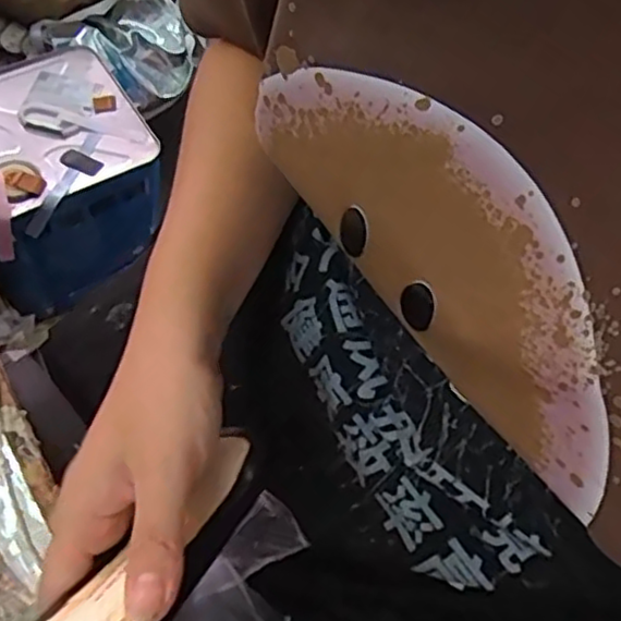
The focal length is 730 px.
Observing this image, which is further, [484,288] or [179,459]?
[179,459]

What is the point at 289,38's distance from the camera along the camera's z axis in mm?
267

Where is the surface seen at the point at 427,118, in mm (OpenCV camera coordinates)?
(39, -65, 244)

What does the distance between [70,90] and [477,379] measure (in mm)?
911

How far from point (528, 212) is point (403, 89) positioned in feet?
0.190

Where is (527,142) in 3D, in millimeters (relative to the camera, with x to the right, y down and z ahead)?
(68, -53, 229)

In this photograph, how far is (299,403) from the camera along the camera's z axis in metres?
0.410

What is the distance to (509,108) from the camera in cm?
22.9

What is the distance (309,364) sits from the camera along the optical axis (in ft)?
1.316

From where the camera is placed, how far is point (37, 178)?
93.1 centimetres

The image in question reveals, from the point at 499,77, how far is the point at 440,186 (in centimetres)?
4.1

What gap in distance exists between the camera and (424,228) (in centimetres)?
26.0

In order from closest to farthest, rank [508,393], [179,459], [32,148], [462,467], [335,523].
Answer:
[508,393] < [179,459] < [462,467] < [335,523] < [32,148]

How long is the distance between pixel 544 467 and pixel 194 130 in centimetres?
25.5

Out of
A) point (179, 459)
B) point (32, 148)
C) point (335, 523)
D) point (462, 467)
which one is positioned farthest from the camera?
point (32, 148)

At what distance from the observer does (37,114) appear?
98.8 centimetres

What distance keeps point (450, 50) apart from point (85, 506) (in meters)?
0.222

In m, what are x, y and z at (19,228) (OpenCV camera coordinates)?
(-0.377, -0.106, 0.916)

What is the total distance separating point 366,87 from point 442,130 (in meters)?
0.031

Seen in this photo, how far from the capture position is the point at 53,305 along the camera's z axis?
3.688 feet

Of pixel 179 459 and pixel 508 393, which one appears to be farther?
pixel 179 459

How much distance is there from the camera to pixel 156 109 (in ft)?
3.885

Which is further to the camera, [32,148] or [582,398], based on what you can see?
[32,148]
